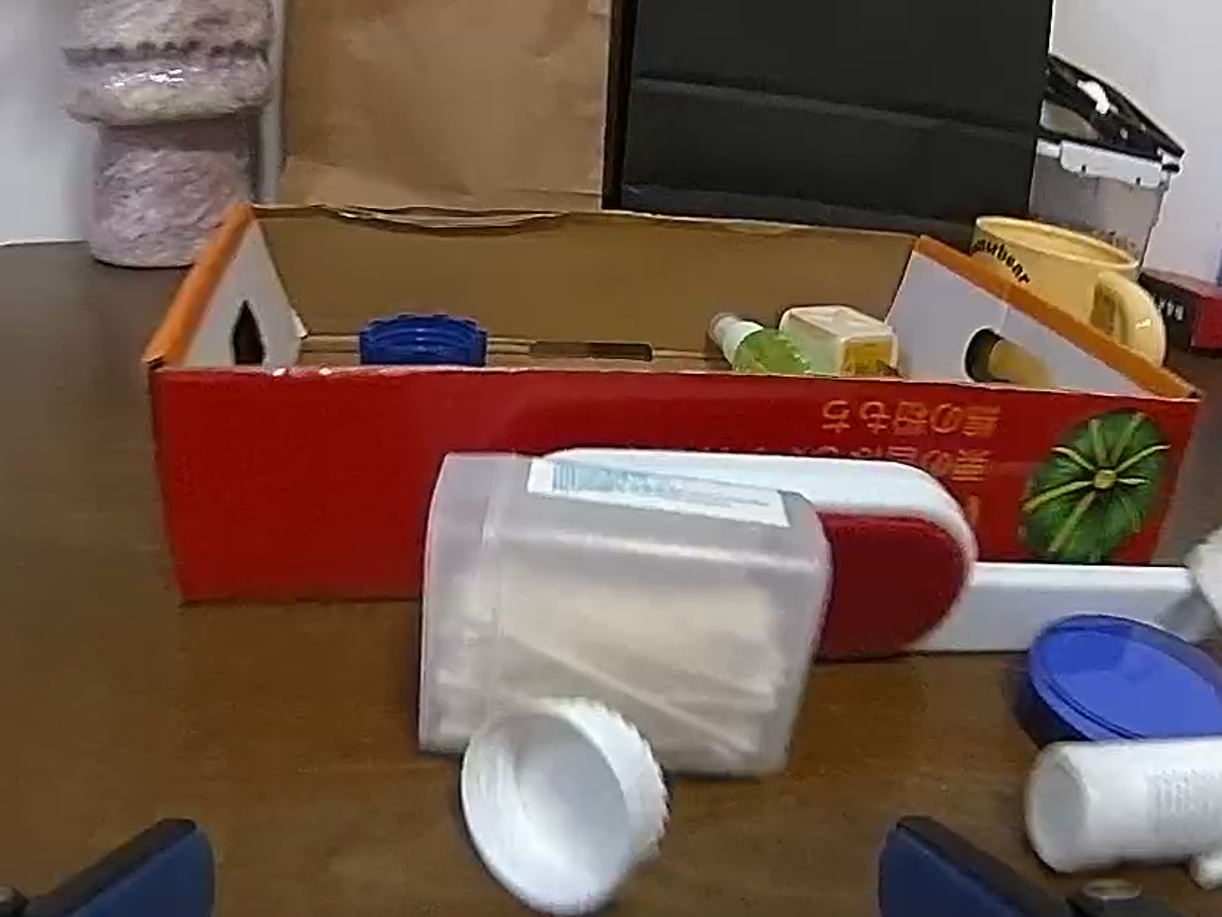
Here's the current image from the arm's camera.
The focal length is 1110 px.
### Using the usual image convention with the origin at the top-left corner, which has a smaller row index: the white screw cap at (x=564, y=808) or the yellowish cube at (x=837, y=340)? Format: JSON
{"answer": "the yellowish cube"}

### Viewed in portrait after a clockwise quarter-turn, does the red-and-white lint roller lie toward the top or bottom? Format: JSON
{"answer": "bottom"}

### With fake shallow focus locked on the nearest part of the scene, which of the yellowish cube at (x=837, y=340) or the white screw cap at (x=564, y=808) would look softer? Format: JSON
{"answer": "the yellowish cube"}

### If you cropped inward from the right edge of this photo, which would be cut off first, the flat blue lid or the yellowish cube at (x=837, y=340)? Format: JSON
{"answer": "the flat blue lid"}

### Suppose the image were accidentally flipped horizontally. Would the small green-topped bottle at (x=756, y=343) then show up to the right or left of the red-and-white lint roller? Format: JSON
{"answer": "right"}

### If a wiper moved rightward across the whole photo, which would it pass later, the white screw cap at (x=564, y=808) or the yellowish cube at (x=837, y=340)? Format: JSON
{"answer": "the yellowish cube"}

